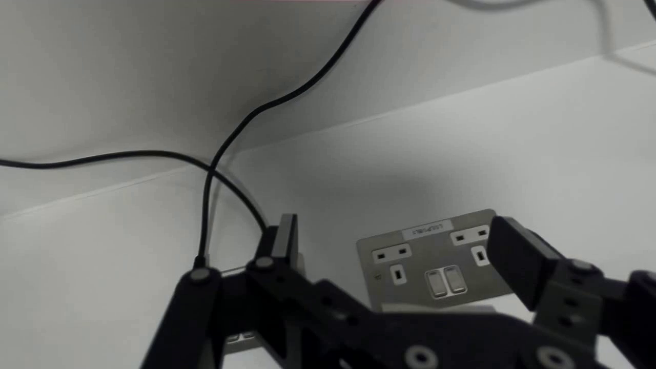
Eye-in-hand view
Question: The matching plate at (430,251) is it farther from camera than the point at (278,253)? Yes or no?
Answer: Yes

